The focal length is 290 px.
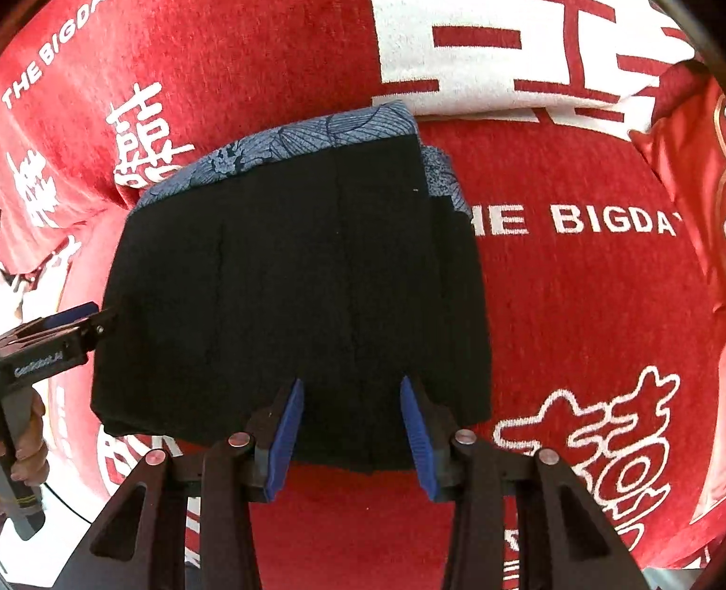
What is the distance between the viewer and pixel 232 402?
13.7 centimetres

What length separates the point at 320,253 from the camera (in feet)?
0.464

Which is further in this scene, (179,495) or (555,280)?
(555,280)

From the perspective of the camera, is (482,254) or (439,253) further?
(482,254)

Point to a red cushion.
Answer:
[688, 154]

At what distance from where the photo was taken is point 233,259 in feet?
0.500

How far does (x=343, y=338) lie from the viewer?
0.132 meters

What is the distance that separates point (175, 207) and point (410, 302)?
0.172 m

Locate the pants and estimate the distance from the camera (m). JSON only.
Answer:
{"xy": [301, 282], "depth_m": 0.141}

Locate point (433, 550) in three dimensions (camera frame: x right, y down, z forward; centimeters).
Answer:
(4.7, 15.7, 12.4)

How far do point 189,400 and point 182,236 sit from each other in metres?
0.104

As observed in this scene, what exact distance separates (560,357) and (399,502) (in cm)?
12.9

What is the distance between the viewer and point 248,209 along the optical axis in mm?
156

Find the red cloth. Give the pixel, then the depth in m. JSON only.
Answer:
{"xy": [593, 296], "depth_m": 0.148}

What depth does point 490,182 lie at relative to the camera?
192mm

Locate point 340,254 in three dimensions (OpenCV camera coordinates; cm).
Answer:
(-1.1, -1.9, 14.0)

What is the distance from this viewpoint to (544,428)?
0.435 feet

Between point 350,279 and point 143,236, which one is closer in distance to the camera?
point 350,279

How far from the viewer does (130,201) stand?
30.0cm

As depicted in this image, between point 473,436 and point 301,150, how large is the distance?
16.3 cm
